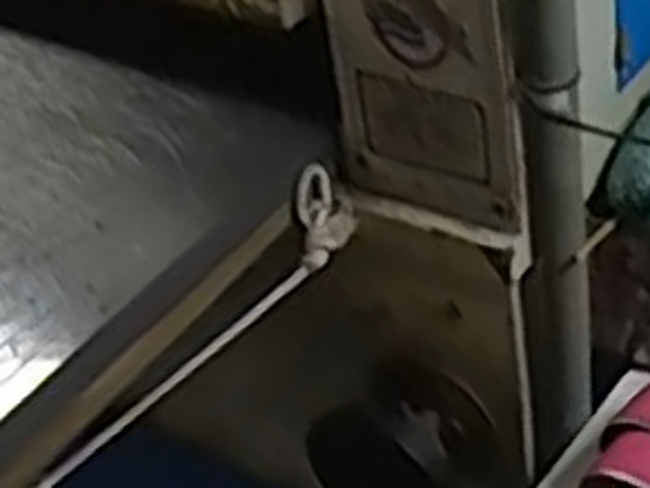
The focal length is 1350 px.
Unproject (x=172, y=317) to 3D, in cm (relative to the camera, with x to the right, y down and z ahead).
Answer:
(-7.1, 3.5, 65.2)

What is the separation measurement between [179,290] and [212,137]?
0.102 m

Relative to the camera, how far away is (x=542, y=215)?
0.665m

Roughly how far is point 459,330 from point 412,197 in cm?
10.2

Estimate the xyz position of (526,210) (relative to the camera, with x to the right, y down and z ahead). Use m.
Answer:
(0.100, -0.017, 0.664)

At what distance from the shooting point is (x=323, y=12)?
670mm

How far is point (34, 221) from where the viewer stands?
2.299ft

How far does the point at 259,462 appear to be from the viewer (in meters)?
0.978

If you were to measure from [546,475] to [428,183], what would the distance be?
0.599ft

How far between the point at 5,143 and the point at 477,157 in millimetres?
264

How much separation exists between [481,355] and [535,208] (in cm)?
13.4

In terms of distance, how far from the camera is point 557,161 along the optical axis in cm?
64.3

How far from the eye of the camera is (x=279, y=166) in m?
0.704

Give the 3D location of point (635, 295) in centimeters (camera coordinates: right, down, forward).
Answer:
(17.8, 2.9, 75.7)

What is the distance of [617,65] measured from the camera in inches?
27.95

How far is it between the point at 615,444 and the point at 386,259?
0.590 feet

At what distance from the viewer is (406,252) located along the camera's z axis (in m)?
0.754

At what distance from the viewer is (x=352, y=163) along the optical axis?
28.77 inches
